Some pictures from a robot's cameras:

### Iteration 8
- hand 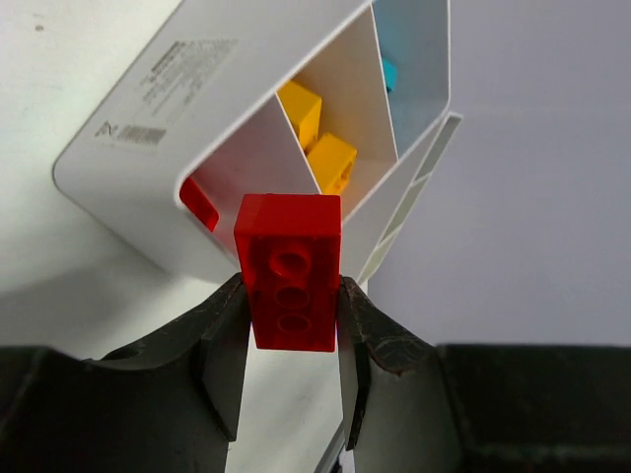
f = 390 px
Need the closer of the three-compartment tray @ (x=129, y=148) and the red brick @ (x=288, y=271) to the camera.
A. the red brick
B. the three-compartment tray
A.

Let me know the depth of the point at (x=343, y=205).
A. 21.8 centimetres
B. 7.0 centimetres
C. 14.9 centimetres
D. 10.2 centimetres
A.


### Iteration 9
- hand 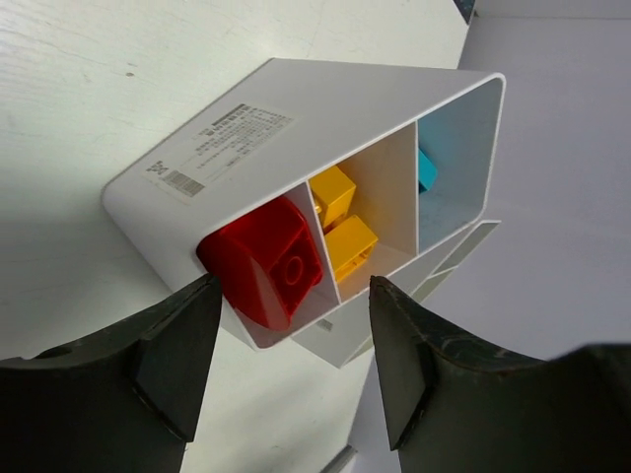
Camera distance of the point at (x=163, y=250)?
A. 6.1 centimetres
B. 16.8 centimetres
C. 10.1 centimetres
B.

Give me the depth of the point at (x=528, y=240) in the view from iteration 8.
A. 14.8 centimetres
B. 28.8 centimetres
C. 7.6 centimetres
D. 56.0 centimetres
D.

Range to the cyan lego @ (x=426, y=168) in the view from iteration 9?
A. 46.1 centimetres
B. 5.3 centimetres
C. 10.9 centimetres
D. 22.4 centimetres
D.


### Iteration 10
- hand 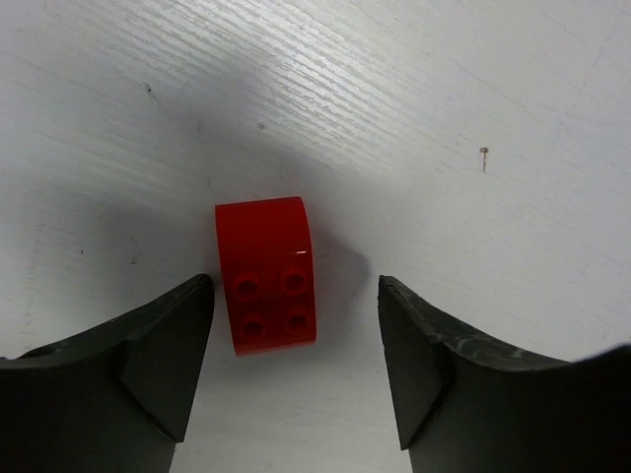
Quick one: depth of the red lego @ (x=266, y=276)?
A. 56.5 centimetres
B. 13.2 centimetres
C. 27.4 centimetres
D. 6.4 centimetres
B.

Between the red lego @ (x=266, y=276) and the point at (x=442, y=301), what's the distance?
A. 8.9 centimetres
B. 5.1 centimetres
A.

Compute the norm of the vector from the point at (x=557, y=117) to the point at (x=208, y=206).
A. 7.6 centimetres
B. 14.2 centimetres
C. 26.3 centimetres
B.

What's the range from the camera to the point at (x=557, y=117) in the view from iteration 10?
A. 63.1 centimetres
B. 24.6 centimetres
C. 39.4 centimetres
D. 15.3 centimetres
D.

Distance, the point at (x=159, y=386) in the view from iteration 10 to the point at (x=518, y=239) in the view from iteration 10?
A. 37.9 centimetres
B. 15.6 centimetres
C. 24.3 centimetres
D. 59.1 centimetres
B.

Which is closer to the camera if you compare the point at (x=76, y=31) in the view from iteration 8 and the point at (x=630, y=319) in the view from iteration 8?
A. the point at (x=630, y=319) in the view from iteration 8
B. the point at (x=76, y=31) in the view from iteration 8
B.

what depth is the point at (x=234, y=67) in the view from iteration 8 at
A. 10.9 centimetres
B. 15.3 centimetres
B.

